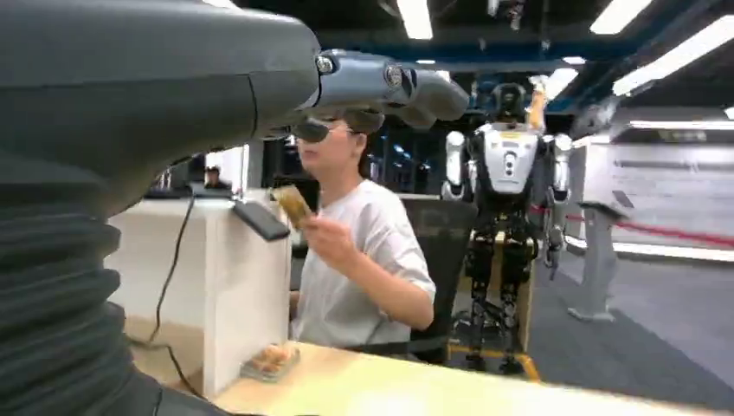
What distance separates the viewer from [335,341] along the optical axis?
2.382ft
